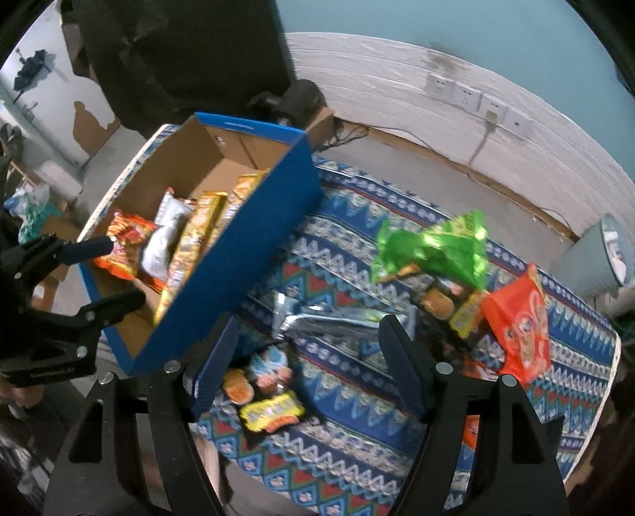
The depth of the patterned desk cloth seen at 349,433 is twenty-two centimetres.
Looking through the camera, the spot at pixel 323,45 is about fifty-nine centimetres away.
The spot at pixel 283,68 appears at a camera distance of seventy centimetres.
The camera is separated from the spot at pixel 280,367 by twenty-three centimetres.
The camera is separated from the spot at pixel 309,171 by twenty-seven centimetres.
